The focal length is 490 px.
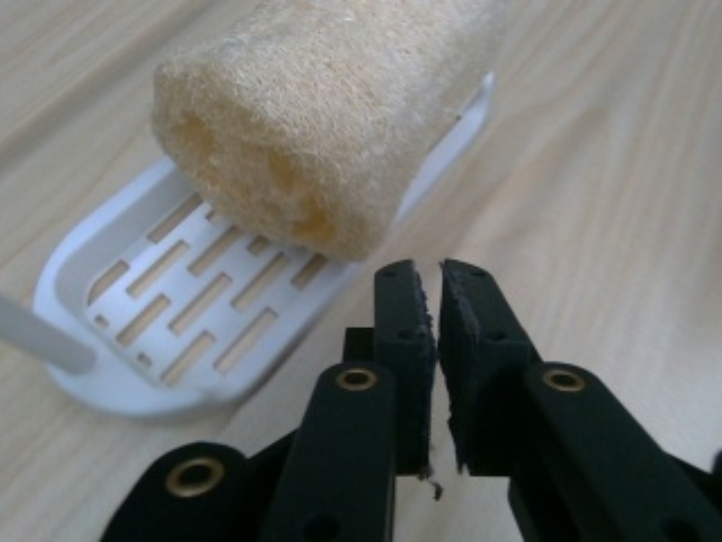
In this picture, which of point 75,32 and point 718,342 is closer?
point 718,342

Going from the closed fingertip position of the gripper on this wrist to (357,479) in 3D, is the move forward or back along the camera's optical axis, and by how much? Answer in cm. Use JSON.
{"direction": "back", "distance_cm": 5.9}

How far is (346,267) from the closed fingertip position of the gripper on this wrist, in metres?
0.042

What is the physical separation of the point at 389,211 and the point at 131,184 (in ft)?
0.295

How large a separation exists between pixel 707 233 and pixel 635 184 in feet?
0.093

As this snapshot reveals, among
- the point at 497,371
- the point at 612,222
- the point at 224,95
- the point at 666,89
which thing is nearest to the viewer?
the point at 497,371

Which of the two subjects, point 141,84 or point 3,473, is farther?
point 141,84

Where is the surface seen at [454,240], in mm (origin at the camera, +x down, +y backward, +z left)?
(-10, -157, -30)

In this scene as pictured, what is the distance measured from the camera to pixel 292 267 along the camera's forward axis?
0.151 metres

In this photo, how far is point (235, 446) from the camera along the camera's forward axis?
0.130m

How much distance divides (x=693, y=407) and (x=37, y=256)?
0.200m

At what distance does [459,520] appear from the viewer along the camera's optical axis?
12.1cm

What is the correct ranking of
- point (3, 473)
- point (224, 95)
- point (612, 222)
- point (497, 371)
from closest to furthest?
point (497, 371) → point (224, 95) → point (3, 473) → point (612, 222)

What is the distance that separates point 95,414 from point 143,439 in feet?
0.051

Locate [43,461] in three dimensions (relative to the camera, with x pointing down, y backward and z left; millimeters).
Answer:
(49, -130, 82)

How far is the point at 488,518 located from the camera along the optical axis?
12.1 centimetres

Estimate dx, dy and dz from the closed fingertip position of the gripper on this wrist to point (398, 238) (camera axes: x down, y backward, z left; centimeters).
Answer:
(-1.8, -4.6, 0.3)

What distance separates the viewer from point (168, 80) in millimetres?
110

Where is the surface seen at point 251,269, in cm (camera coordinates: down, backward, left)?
(0.0, -15.1, 3.3)

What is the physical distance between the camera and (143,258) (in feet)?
0.505

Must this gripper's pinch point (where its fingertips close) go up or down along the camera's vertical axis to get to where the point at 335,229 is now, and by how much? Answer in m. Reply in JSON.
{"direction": "up", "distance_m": 0.018}

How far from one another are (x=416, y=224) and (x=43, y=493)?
0.412 feet

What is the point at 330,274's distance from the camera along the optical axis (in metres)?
0.149

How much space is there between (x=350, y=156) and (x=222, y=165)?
1.30 inches

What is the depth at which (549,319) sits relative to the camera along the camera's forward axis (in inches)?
5.69

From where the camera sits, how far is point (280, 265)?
152mm

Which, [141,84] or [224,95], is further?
[141,84]
